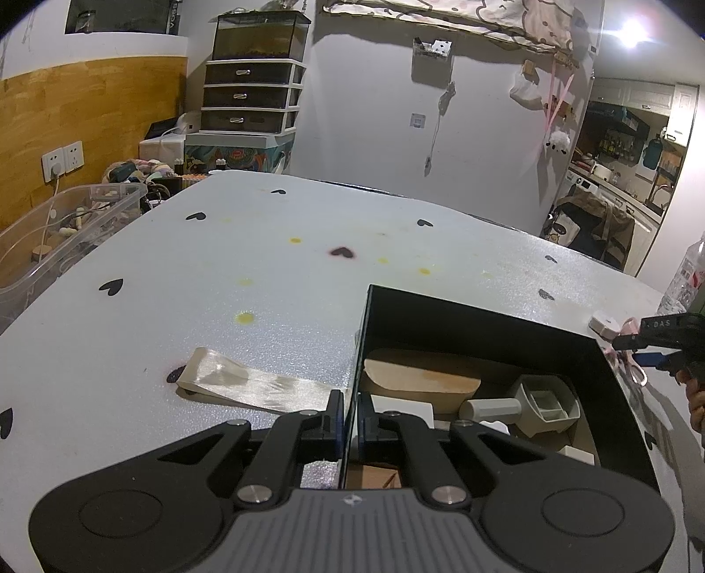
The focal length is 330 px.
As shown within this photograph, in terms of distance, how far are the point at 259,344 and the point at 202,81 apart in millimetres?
1425

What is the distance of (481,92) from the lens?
97.2 centimetres

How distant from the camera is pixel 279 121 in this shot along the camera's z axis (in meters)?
0.97

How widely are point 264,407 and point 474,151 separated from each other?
1307 millimetres

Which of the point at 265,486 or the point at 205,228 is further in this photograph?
the point at 205,228

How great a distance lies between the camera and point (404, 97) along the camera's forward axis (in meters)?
1.05

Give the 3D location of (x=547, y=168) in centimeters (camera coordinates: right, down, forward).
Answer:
(82.9, -64.8, 109.9)

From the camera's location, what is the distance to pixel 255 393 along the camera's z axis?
0.22 meters

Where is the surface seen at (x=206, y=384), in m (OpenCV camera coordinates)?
(-0.100, 0.043, 0.209)

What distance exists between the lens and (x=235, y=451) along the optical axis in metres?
0.08

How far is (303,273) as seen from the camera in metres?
0.34

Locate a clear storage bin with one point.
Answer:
(57, 234)

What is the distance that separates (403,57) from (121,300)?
1.26 metres

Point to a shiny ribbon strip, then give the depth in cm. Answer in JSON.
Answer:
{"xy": [247, 381], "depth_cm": 22.2}

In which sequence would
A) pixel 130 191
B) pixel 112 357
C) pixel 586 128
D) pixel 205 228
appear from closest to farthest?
pixel 112 357 < pixel 205 228 < pixel 130 191 < pixel 586 128

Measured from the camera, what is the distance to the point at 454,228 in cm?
53.5

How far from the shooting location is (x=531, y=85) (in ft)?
2.93

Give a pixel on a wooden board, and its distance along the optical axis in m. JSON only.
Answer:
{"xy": [419, 379], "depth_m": 0.219}

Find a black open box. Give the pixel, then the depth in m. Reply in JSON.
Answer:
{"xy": [485, 321], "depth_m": 0.226}

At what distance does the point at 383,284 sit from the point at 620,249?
1.43m

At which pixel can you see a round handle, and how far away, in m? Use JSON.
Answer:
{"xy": [529, 407], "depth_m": 0.212}

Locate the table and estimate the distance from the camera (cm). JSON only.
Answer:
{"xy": [264, 264], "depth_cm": 34.7}

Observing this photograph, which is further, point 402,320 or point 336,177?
point 336,177
